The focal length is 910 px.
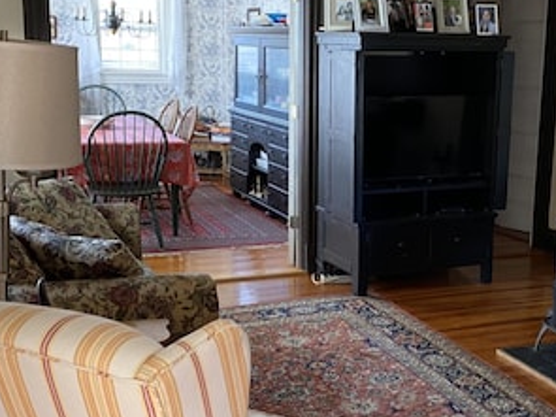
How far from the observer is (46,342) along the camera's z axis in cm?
160

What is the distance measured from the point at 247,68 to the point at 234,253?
8.65 feet

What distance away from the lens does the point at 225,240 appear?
23.4ft

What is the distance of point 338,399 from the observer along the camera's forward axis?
3.91 metres

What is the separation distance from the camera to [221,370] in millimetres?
1622

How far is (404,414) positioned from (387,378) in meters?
0.42

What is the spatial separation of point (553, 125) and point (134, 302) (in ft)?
13.9

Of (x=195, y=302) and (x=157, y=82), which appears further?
(x=157, y=82)

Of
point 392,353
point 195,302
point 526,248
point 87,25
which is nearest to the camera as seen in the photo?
point 195,302

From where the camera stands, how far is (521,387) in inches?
158

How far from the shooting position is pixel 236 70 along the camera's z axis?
9058mm

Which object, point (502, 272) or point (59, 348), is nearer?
point (59, 348)

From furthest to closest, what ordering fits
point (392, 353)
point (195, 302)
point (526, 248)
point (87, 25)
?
1. point (87, 25)
2. point (526, 248)
3. point (392, 353)
4. point (195, 302)

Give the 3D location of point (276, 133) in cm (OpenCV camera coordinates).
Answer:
(-1, -65, 787)

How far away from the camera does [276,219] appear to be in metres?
7.90

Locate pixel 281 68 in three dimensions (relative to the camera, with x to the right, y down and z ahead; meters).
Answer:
(0.04, -1.20, 7.93)

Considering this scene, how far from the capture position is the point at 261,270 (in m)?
6.19

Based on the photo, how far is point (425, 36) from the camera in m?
5.49

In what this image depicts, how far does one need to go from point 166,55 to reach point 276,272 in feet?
15.5

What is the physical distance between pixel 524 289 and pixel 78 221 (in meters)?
2.88

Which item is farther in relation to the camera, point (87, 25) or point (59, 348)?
point (87, 25)

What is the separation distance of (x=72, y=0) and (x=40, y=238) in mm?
6737

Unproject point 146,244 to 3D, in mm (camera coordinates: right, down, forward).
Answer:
(-989, 275, 7005)
